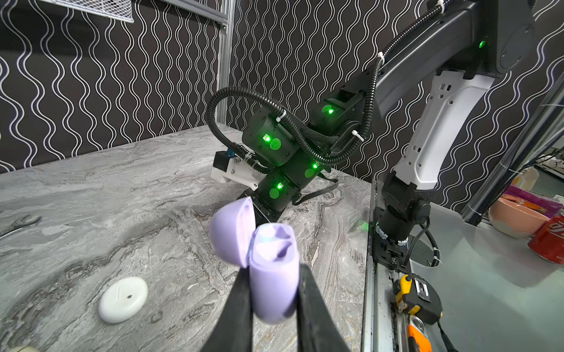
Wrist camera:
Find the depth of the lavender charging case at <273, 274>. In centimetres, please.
Roughly 7.1 cm

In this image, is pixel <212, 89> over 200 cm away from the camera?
Nope

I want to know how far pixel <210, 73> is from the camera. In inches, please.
Roughly 33.2 in

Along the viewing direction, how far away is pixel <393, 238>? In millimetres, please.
Roughly 439 mm

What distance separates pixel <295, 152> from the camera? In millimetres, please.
Roughly 262 mm

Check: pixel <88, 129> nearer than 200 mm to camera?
Nope

